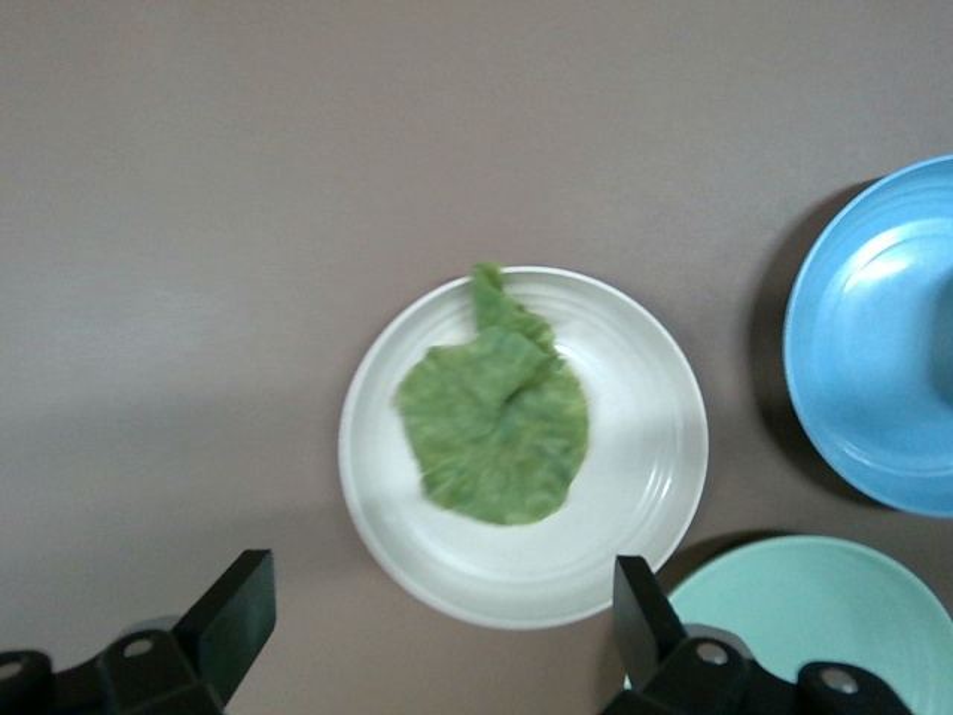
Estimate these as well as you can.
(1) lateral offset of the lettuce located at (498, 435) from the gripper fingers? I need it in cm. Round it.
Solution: 2cm to the right
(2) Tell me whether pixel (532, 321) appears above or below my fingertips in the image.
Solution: above
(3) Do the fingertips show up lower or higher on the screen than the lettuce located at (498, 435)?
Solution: lower
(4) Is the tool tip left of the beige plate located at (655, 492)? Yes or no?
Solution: yes
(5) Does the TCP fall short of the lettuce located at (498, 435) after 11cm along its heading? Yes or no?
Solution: yes
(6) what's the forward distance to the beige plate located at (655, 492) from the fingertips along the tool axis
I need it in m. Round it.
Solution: ~0.16m
